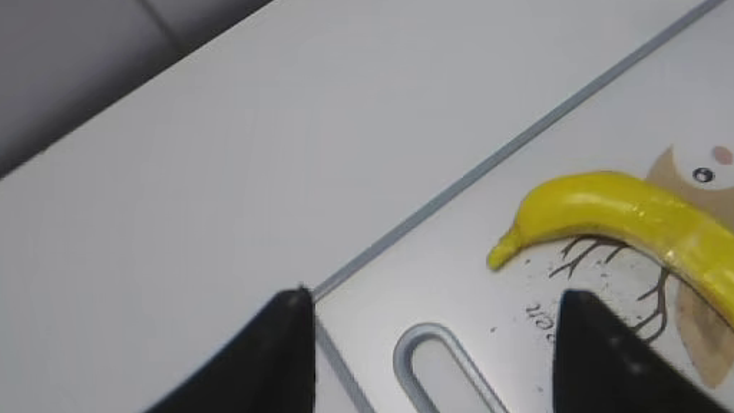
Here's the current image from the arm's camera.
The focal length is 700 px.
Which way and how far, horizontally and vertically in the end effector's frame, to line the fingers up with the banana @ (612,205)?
right 10 centimeters; down 9 centimeters
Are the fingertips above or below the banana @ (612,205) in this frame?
below
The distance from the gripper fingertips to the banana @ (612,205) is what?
around 29 centimeters
